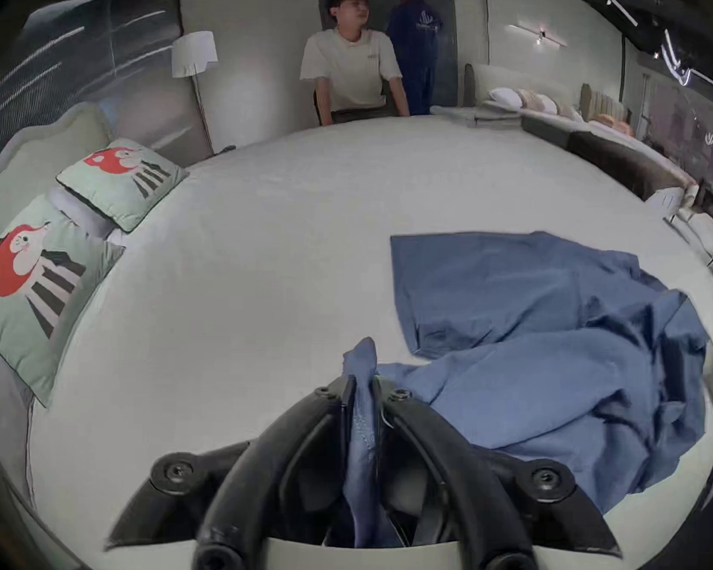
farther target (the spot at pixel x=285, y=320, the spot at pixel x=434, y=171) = The spot at pixel x=434, y=171.
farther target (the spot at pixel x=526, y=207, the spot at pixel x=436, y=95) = The spot at pixel x=436, y=95.
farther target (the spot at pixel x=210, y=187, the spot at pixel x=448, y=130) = The spot at pixel x=448, y=130.
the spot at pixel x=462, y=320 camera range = 18.4 cm.
